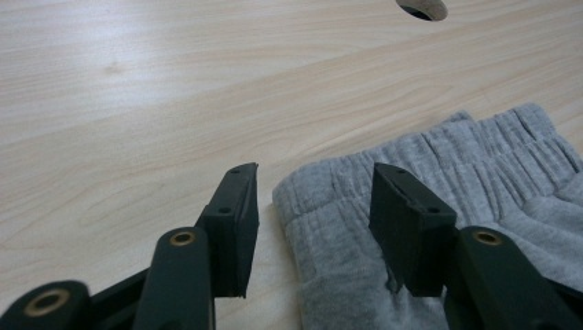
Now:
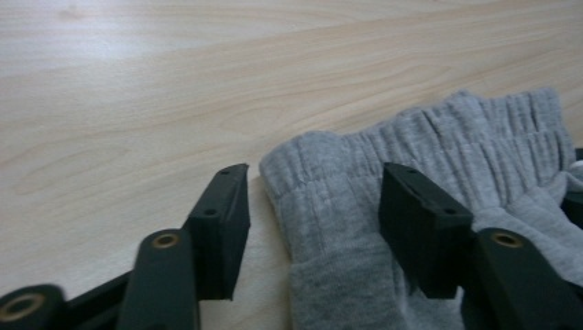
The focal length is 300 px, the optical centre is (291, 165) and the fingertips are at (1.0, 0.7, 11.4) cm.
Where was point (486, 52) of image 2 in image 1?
[489, 68]
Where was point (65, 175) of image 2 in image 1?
[116, 208]
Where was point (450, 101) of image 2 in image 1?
[445, 125]
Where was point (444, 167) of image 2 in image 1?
[444, 185]
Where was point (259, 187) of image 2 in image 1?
[271, 213]
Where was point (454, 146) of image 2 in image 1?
[451, 166]
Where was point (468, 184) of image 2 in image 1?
[465, 201]
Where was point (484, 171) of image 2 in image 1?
[478, 189]
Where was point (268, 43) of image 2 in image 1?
[280, 78]
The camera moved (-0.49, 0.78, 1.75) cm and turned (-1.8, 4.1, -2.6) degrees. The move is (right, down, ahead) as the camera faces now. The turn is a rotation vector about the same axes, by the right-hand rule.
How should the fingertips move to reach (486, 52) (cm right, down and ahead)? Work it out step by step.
Same point in image 1: (489, 68)
Lens distortion: small
Corrected for the turn = (489, 68) rotated by (1.8, -4.1, 2.6) degrees = (465, 70)
Disparity in x = 465 - 486 = -21 px
Pixels from centre = 465 - 291 = 174 px
Depth = (focal length × move right - pixels from centre × move ahead) / disparity = (300 × (-0.49) - 174 × 1.75) / (-21) = (-147 - 304.5) / (-21) = -451.5 / (-21) = 21.5 cm
Right of the camera ≈ 14.1 cm
Down from the camera ≈ -8.2 cm
Offset = (right, down, depth) - fingertips = (14.1, -8.2, 21.5) - (1.0, 0.7, 11.4) = (13.1, -8.9, 10.1) cm
Between the fingers? no
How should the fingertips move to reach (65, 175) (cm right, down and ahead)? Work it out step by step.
Same point in image 1: (116, 208)
Lens distortion: small
Corrected for the turn = (116, 208) rotated by (1.8, -4.1, 2.6) degrees = (85, 191)
Disparity in x = 85 - 65 = 20 px
Pixels from centre = 85 - 291 = -206 px
Depth = (focal length × move right - pixels from centre × move ahead) / disparity = (300 × (-0.49) - (-206) × 1.75) / 20 = (-147 - (-360.5)) / 20 = 213.5 / 20 = 10.7 cm
Right of the camera = (x - centre x) × depth / focal length = (65 - 291) × 10.7 / 300 = -8.1 cm
Down from the camera = (y - centre y) × depth / focal length = (175 - 165) × 10.7 / 300 = 0.4 cm
Offset = (right, down, depth) - fingertips = (-8.1, 0.4, 10.7) - (1.0, 0.7, 11.4) = (-9.1, -0.3, -0.7) cm
Between the fingers? no
